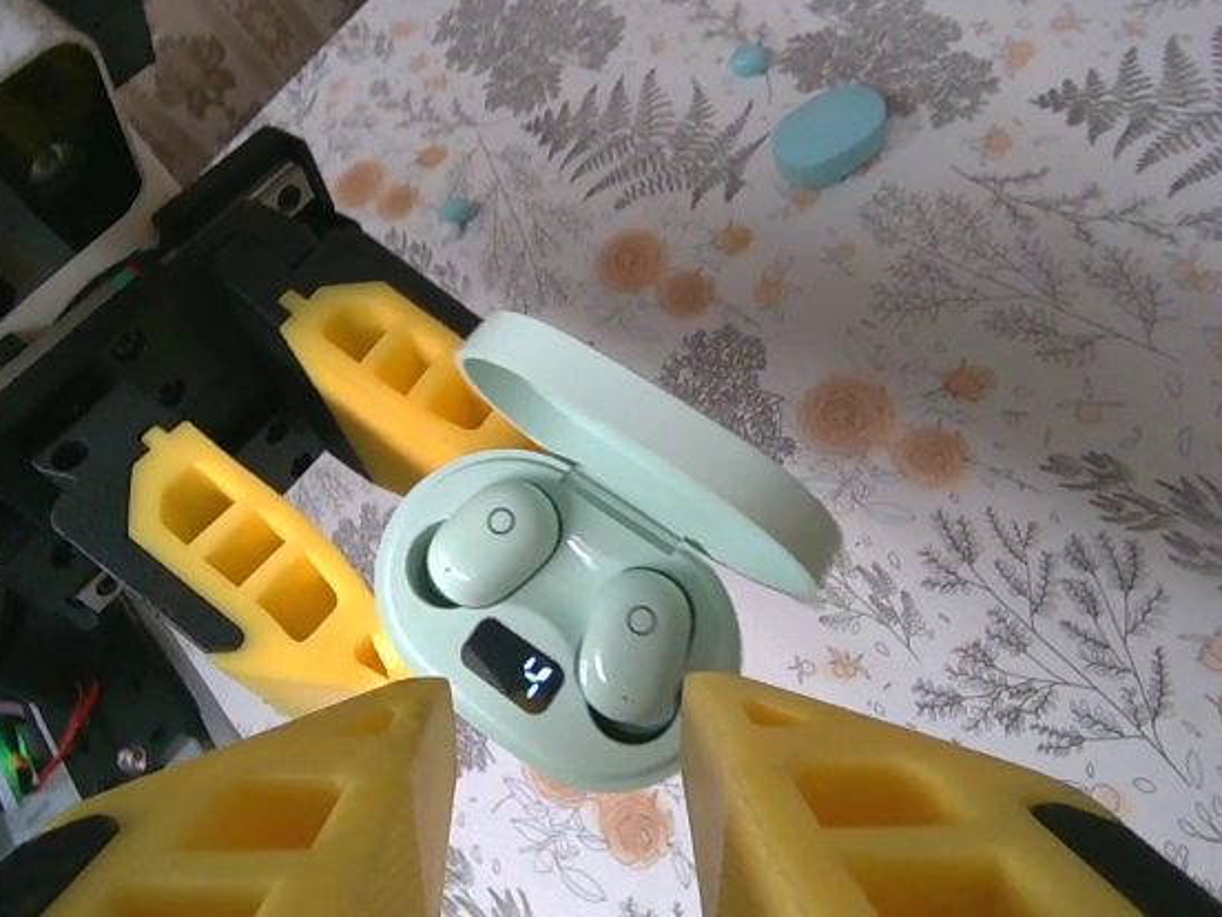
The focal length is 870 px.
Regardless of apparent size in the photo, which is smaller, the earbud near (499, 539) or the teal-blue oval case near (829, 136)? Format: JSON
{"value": "earbud"}
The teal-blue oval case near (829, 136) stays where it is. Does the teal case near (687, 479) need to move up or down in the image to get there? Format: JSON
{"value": "up"}
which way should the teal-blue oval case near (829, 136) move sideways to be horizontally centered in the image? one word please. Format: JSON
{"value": "left"}
